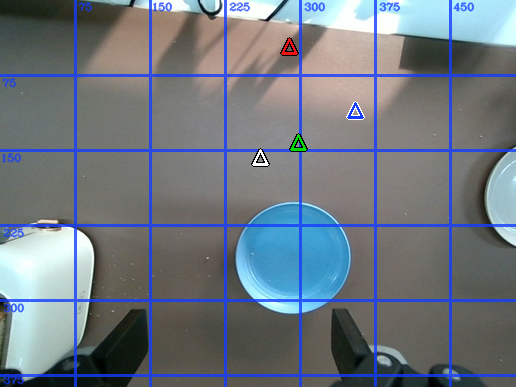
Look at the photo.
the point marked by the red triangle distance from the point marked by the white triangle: 19.6cm
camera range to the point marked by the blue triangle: 54.4cm
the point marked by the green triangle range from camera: 54.6cm
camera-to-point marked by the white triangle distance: 54.7cm
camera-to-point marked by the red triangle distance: 53.1cm
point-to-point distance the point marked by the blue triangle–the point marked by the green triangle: 11.3cm
